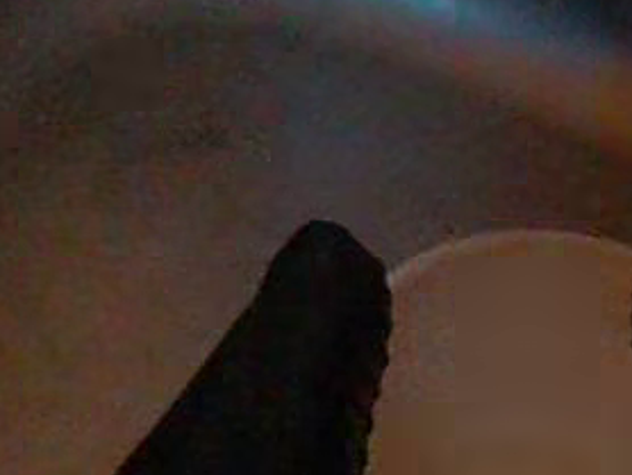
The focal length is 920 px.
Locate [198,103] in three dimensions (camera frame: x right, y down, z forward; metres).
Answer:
(-0.035, -0.041, 0.284)

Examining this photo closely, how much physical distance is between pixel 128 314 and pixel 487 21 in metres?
0.144

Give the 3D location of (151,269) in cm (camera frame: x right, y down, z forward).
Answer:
(-4.4, 0.8, 25.9)

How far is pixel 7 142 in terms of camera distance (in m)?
0.267

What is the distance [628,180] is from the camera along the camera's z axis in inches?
11.47

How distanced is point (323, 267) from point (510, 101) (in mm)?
217

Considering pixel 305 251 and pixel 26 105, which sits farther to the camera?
pixel 26 105

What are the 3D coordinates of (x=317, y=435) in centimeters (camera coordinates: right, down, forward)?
(0.0, 1.5, 7.0)

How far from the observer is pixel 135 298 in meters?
0.255

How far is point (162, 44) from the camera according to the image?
0.936 ft

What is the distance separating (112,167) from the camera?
0.271 metres

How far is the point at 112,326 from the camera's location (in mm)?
251

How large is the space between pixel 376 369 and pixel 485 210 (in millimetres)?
200

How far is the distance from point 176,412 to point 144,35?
0.745 ft

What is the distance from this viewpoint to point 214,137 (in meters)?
0.280

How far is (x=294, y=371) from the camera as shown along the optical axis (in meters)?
0.075

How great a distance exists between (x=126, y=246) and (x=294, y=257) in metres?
0.170

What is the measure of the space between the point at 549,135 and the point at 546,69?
0.022 metres

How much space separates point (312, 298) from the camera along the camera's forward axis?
0.288 feet
